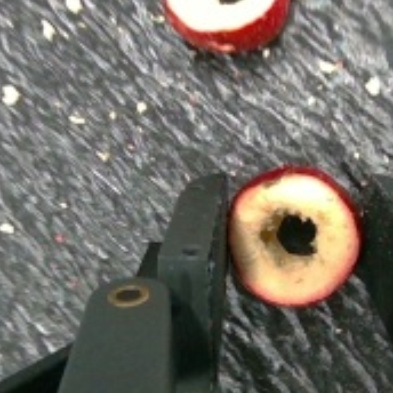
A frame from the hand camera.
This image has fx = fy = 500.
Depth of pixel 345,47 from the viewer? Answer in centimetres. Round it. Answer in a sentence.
The camera is separated from pixel 345,47 by 11cm.
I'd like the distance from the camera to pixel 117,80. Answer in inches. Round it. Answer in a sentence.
The camera is separated from pixel 117,80 by 5in.
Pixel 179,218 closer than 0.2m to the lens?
Yes
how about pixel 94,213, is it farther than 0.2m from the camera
No
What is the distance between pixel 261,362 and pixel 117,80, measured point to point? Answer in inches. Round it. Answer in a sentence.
A string stretched from pixel 261,362 to pixel 117,80 would measure 3in.
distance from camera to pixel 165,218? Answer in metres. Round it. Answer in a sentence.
The range from the camera to pixel 165,218 is 0.13m.
